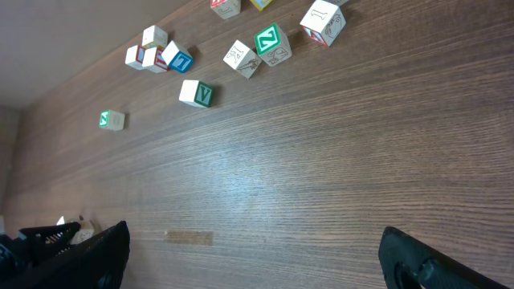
### How far away from the viewer does the cream airplane cube at (242, 59) sit? Use millimeters. Roughly is fine. Leave out the unit.
306

### What translation, sideways and vertical only, points the jaws at the cream airplane cube at (242, 59)? Use millimeters. Roughly is fine.
left: 16 / up: 35

